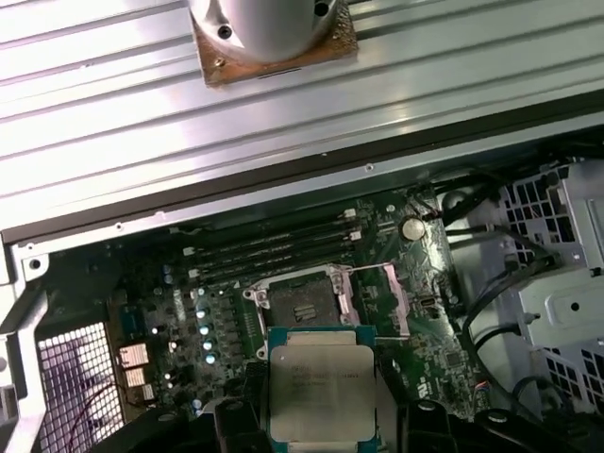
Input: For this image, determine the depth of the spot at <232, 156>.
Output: approx. 38 cm
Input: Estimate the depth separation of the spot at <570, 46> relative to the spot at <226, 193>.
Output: approx. 17 cm
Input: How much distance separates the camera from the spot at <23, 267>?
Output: approx. 20 cm
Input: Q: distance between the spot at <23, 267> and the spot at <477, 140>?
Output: approx. 25 cm
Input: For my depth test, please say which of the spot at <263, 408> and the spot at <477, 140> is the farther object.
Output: the spot at <477, 140>
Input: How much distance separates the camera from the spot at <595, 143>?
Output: approx. 26 cm
